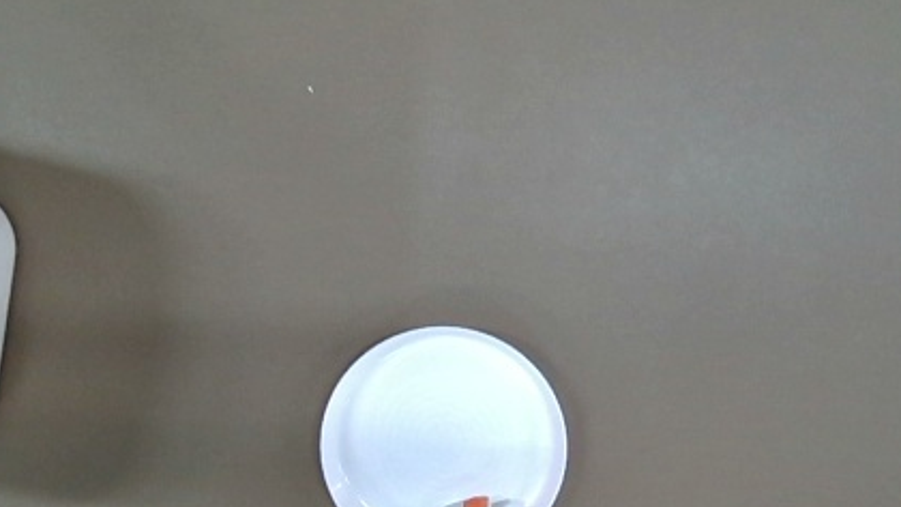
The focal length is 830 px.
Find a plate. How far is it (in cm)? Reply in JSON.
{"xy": [442, 419], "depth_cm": 62.7}
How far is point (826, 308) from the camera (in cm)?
62.9
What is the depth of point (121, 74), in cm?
60.2
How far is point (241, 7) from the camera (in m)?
0.597
